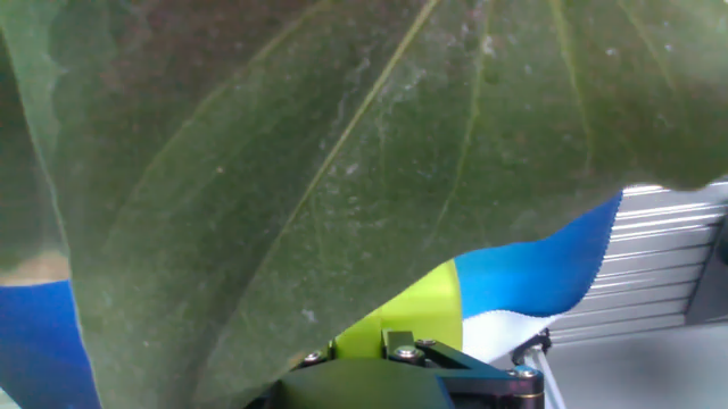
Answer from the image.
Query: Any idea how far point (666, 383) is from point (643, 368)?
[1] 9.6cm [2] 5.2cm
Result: [2] 5.2cm
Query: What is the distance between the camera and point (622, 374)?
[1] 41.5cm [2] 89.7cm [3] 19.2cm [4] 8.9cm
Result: [2] 89.7cm
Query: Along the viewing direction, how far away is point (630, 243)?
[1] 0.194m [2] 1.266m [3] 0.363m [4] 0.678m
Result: [4] 0.678m
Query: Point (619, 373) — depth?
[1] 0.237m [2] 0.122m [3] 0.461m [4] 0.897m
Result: [4] 0.897m
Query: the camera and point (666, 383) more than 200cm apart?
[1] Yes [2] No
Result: [2] No
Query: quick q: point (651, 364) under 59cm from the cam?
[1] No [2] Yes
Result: [1] No
